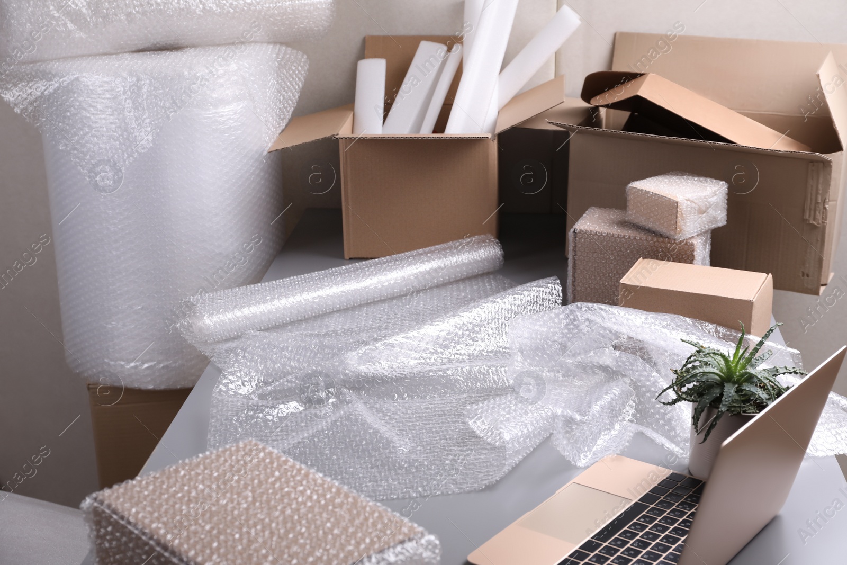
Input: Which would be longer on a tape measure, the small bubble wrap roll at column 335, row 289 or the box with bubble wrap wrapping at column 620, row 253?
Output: The small bubble wrap roll
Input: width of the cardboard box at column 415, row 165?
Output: 0.40 meters
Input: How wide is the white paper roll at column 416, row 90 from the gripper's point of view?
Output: 0.06 meters
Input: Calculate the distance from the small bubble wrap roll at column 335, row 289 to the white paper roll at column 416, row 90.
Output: 0.51 meters
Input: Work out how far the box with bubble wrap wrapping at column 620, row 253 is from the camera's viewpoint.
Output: 1.66 meters
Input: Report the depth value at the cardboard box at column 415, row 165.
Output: 1.87 meters
